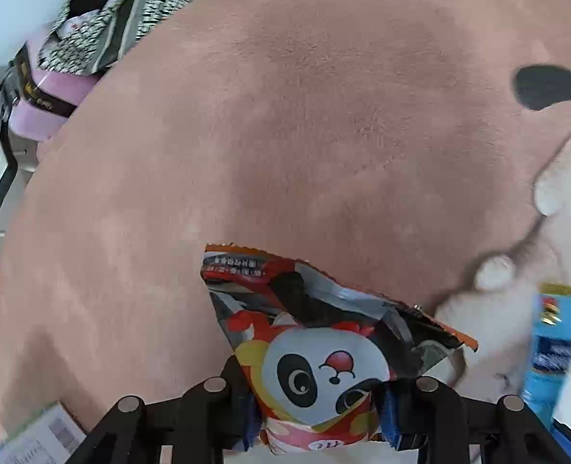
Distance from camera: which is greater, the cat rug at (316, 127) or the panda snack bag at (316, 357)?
The cat rug sits farther back.
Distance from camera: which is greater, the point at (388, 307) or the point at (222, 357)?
The point at (222, 357) sits farther back.
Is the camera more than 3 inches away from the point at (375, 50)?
yes
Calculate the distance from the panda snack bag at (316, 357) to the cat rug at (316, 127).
Best guess: 3.6 inches.
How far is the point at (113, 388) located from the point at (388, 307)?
Close to 6.9 inches.
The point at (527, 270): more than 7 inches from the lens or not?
no
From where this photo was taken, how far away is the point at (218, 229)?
It's about 5.1 inches away.
